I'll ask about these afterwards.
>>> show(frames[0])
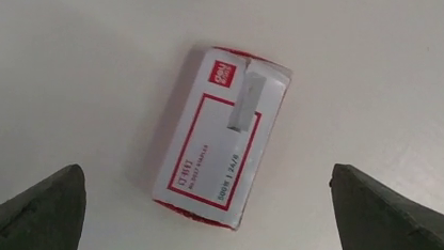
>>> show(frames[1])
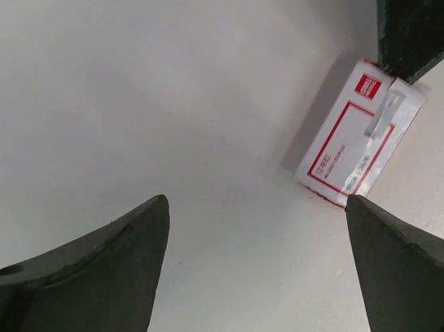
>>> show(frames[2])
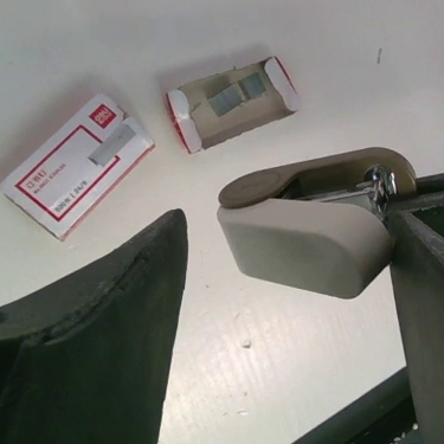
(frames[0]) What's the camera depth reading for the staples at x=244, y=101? 7.6 inches
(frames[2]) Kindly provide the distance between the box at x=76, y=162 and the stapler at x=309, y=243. 6.1 inches
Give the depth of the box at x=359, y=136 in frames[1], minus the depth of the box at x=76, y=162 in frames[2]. -2.9 inches
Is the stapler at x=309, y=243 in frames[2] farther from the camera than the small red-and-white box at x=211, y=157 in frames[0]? No
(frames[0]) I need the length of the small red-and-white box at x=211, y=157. 2.9 inches
